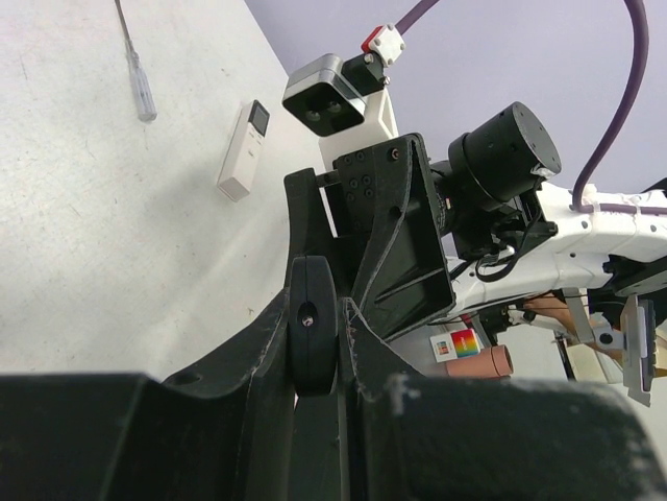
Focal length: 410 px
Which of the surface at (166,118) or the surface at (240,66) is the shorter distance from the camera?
The surface at (166,118).
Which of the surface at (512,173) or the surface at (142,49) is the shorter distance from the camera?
The surface at (512,173).
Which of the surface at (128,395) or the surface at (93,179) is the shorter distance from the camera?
The surface at (128,395).
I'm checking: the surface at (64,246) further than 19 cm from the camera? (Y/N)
Y.
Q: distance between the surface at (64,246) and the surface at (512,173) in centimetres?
Roughly 30.2 cm.
